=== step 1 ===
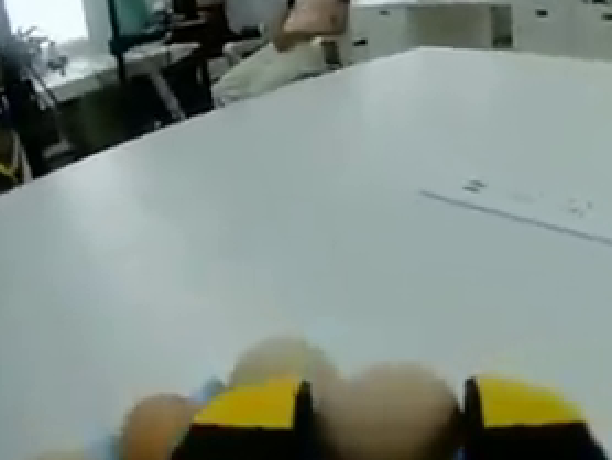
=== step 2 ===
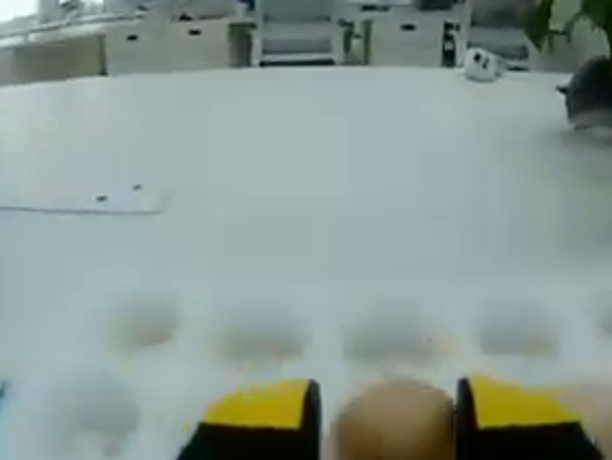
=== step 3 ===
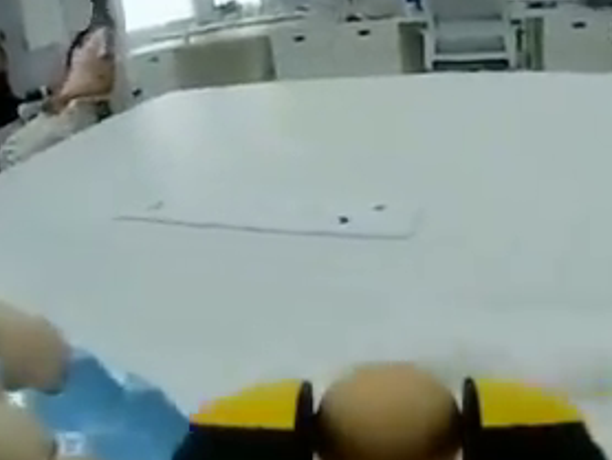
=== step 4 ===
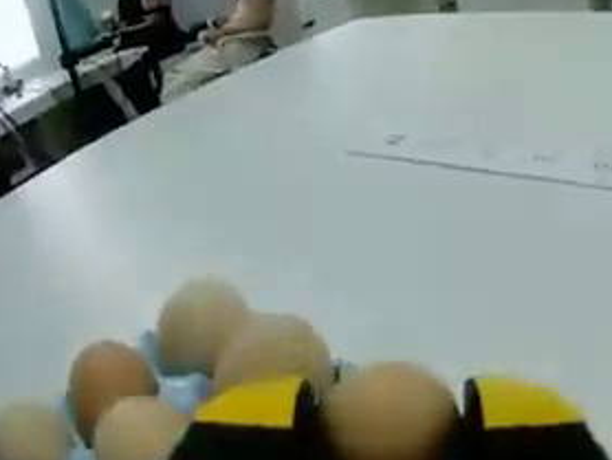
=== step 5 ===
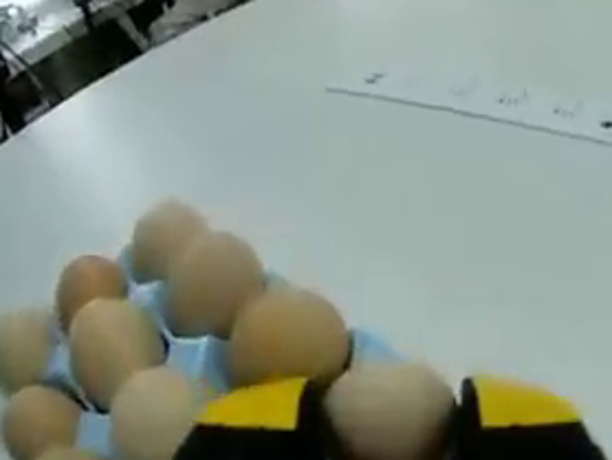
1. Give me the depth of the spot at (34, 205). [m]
0.372m.
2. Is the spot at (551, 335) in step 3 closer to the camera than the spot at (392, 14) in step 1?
Yes.
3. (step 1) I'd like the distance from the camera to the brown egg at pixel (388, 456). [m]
0.091m.
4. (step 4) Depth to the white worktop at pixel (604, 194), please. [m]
0.225m.
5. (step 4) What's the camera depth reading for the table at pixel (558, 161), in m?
0.268m.
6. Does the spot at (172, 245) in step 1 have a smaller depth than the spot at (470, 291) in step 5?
No.
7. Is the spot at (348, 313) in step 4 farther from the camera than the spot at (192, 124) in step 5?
No.
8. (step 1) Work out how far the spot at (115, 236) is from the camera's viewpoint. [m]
0.361m.
